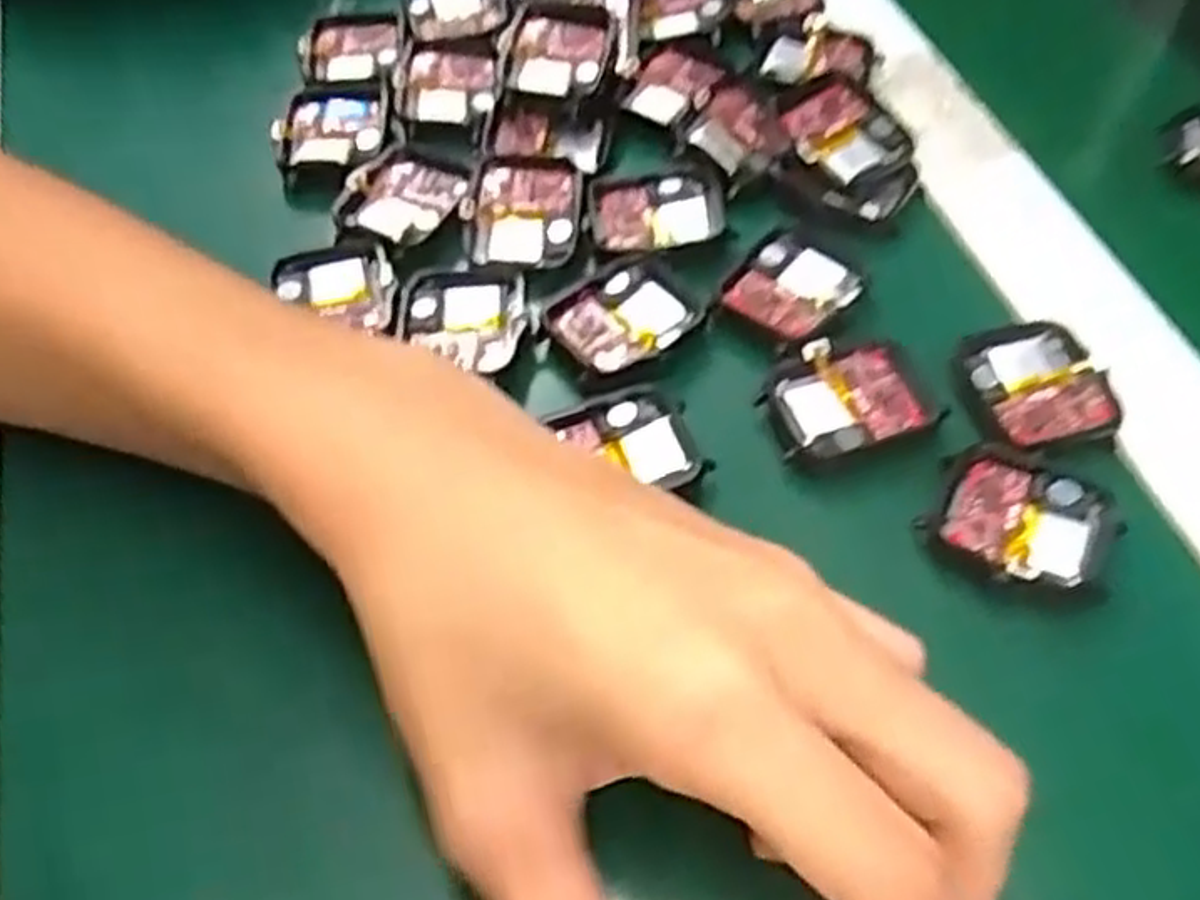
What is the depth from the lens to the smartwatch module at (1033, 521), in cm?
27.9
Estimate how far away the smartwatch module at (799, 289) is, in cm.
32.7
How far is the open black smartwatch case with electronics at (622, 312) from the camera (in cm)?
32.2
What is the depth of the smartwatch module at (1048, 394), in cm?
30.4
